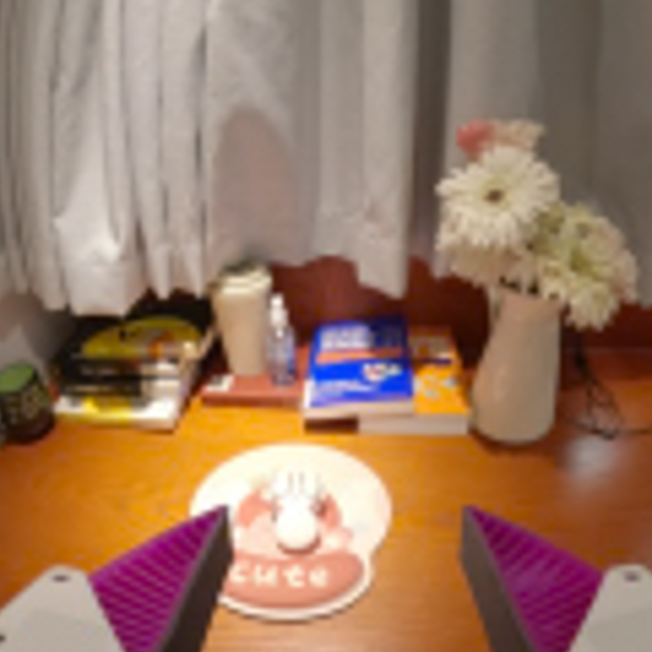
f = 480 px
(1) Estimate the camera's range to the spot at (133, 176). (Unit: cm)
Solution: 50.6
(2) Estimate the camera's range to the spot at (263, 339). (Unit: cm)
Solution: 67.3
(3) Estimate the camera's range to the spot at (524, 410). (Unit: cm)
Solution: 56.7
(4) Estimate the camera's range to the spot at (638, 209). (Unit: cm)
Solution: 53.2
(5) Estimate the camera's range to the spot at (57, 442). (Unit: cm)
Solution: 61.2
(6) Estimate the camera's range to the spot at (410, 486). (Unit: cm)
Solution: 54.2
